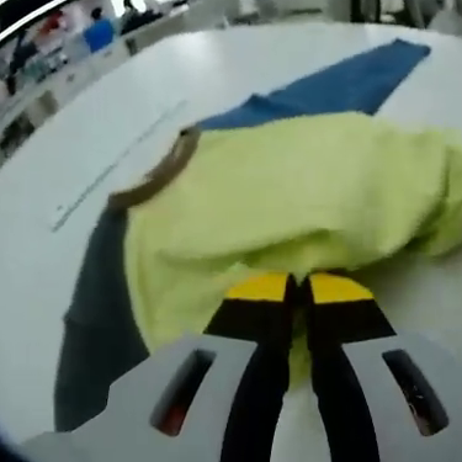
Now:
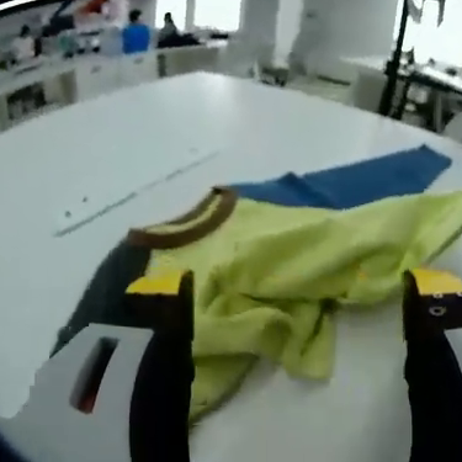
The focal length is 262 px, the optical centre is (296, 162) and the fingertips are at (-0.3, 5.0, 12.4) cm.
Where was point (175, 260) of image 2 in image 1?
[152, 213]
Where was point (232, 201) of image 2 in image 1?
[195, 138]
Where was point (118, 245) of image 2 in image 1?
[101, 216]
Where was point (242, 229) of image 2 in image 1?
[207, 162]
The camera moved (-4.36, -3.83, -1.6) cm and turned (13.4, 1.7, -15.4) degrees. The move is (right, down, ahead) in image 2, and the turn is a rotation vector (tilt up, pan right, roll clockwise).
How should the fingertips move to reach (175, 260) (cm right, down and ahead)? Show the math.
In image 1: (152, 213)
Lens distortion: too large to triangulate
Depth ≈ 21.3 cm
Right of the camera ≈ -11.2 cm
Down from the camera ≈ 9.1 cm
Offset = (right, down, depth) − fingertips = (-11.2, 9.1, 21.3) − (-0.3, 5.0, 12.4) = (-10.9, 4.1, 8.9) cm
Between the fingers? no
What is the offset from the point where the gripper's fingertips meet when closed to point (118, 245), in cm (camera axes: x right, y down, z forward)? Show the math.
In image 1: (101, 216)
Lens distortion: too large to triangulate
Depth ≈ 21.2 cm
Right of the camera ≈ -18.1 cm
Down from the camera ≈ 8.4 cm
Offset = (right, down, depth) − fingertips = (-18.1, 8.4, 21.2) − (-0.3, 5.0, 12.4) = (-17.8, 3.4, 8.8) cm
Between the fingers? no
